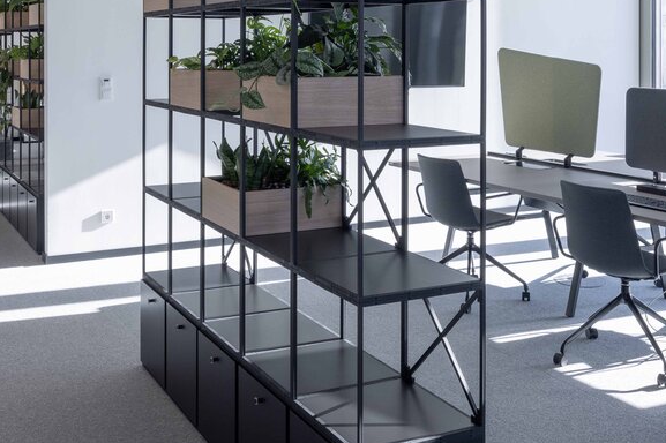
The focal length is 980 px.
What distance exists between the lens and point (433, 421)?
2.61m

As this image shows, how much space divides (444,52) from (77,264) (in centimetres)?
331

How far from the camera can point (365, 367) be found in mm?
3137

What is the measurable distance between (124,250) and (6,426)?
3.19 meters

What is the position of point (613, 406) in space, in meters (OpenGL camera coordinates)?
(1.11, -0.73, -3.88)

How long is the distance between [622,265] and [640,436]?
3.30 ft

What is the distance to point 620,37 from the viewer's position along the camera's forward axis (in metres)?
8.70

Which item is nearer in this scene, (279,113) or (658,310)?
(279,113)

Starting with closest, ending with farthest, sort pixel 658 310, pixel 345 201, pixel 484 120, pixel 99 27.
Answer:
pixel 484 120 → pixel 345 201 → pixel 658 310 → pixel 99 27

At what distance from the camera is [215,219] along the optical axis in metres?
3.41

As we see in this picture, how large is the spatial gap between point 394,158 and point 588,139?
2.06 meters

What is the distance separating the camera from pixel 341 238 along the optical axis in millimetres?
3101

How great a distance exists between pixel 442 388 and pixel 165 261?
294cm

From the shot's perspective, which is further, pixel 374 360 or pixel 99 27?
pixel 99 27

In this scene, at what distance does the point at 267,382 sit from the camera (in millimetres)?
2963

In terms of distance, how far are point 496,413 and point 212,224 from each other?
1340 millimetres

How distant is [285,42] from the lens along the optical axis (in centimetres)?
313

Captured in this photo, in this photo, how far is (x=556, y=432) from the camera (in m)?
3.61

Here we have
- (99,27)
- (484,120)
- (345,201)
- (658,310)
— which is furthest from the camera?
(99,27)

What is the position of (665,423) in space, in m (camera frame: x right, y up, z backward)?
(1.25, -0.76, -3.69)

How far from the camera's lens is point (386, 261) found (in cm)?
285

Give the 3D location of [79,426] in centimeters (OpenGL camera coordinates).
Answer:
(-95, -76, -368)

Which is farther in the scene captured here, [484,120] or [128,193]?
[128,193]
